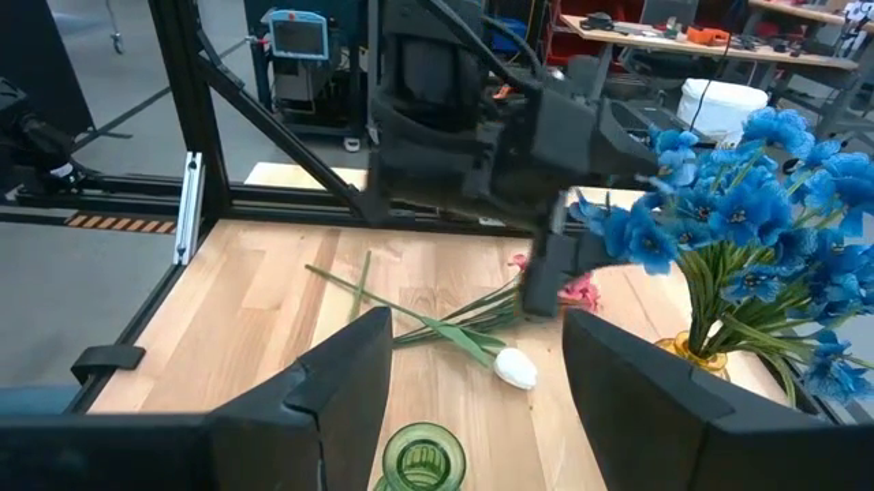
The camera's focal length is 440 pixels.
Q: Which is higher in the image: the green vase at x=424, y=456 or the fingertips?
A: In the image, the fingertips appear higher than the green vase at x=424, y=456.
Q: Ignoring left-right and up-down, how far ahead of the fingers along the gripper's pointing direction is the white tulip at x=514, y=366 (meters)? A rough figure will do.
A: Looks like 0.29 meters.
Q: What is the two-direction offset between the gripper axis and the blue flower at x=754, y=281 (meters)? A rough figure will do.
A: To line the gripper up with the blue flower at x=754, y=281 in its own frame, it should move 0.19 meters to the right and 0.06 meters down.
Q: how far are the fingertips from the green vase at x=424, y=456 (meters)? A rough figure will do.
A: My estimate: 0.20 meters.
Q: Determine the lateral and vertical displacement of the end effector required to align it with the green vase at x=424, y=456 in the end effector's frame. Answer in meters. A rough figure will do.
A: The sideways and vertical offset from the gripper's axis to the green vase at x=424, y=456 is 0.02 meters to the left and 0.16 meters down.
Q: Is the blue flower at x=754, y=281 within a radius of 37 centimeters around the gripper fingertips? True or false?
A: True
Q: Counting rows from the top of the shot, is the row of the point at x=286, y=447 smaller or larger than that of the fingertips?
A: The row number is larger for the point at x=286, y=447.
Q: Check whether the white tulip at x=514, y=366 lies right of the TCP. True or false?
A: True
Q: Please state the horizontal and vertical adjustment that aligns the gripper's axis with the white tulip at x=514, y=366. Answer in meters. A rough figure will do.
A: The gripper should go 0.07 meters to the right and 0.22 meters down.
